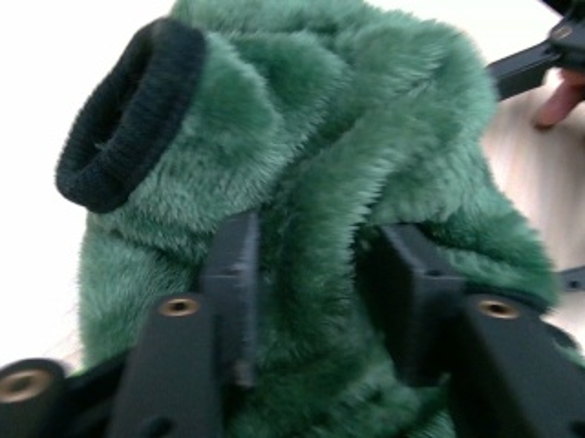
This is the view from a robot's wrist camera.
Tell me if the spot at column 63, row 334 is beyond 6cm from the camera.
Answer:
yes
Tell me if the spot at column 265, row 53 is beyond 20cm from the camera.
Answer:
no
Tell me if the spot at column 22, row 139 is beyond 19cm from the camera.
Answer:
no
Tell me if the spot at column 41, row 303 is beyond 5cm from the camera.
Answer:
yes
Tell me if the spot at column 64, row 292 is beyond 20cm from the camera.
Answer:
no
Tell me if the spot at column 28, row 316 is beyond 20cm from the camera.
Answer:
no
